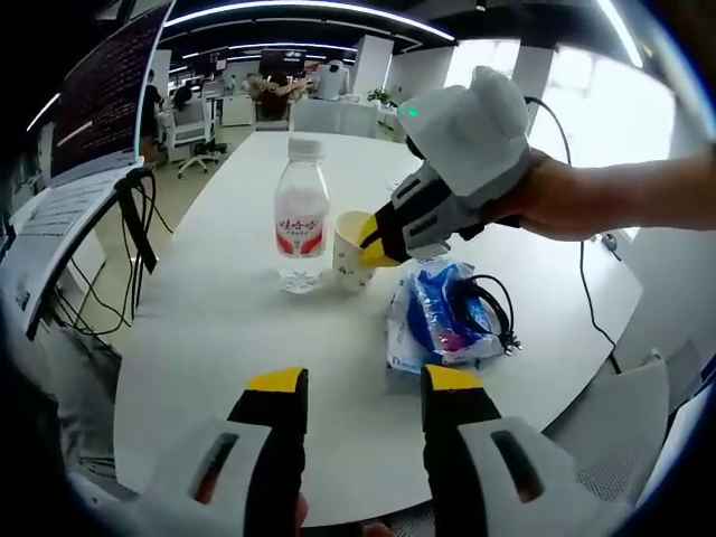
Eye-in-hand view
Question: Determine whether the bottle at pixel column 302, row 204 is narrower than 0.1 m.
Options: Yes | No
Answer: Yes

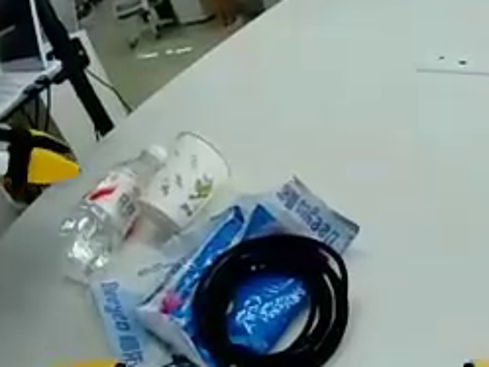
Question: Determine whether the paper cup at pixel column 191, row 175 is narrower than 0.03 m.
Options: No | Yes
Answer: No

